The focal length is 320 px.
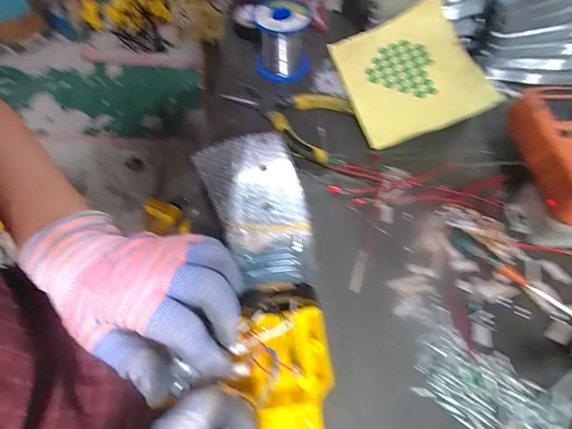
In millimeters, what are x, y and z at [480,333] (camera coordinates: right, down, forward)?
(150, 92, 248)

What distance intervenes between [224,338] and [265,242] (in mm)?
78

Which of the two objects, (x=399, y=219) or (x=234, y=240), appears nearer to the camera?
(x=234, y=240)

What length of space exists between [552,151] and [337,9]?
0.38 metres

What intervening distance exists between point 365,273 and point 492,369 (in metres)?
0.11

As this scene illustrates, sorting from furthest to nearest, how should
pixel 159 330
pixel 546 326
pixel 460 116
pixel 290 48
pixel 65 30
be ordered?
pixel 65 30, pixel 290 48, pixel 460 116, pixel 546 326, pixel 159 330

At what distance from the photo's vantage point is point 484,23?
37.5 centimetres

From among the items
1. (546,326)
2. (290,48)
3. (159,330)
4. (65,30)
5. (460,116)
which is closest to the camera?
(159,330)

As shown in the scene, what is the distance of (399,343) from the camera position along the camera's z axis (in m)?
0.24

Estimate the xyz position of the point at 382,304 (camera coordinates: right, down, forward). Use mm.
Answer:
(77, 72, 259)

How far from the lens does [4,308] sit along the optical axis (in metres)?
0.21

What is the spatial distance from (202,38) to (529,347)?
4.106 ft

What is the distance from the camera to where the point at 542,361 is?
0.24 m

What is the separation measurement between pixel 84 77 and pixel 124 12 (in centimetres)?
49.5

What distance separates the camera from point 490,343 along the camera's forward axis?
0.801 ft

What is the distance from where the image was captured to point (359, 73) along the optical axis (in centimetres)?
36.3

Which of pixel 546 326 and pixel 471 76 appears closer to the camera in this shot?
pixel 546 326

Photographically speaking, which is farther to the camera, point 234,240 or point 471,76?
point 471,76

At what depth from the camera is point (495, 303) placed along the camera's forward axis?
0.26 metres

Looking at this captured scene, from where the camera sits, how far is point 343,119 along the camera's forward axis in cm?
36.3

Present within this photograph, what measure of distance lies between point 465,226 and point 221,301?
8.75 inches

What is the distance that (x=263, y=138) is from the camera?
0.34m

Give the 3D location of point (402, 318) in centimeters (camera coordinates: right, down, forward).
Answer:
(9.1, 8.2, 25.3)
